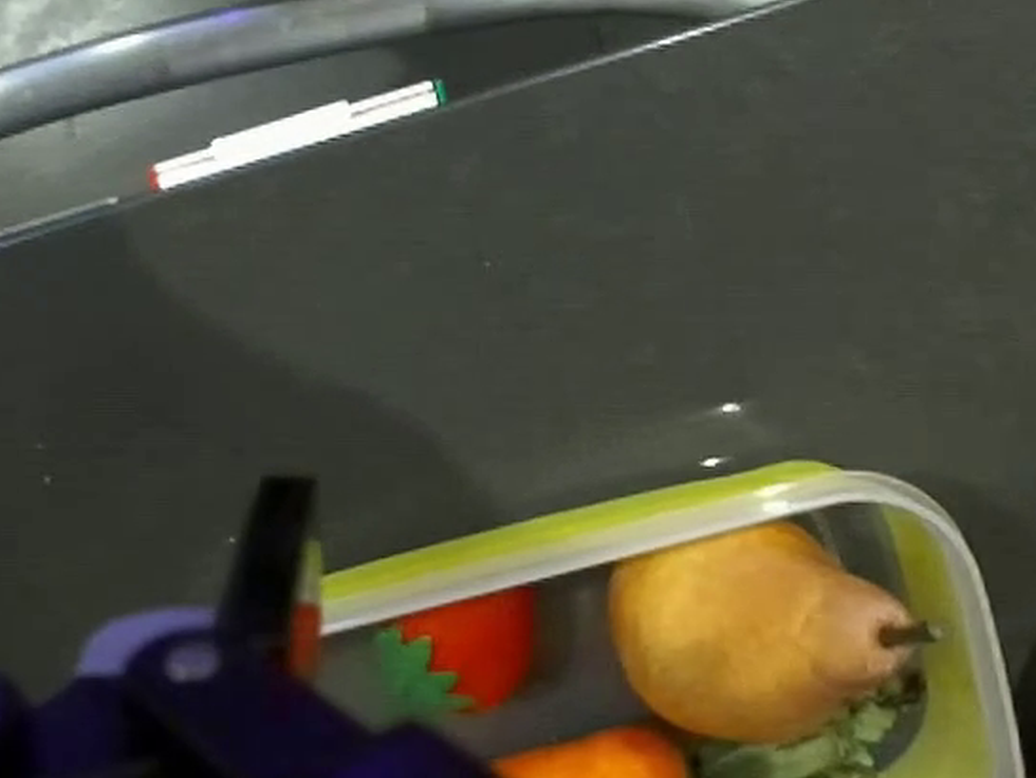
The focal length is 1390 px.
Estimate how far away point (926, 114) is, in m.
0.40
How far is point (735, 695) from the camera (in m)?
0.34
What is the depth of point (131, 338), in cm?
41.5
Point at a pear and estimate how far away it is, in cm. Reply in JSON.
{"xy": [750, 621], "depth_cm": 33.6}
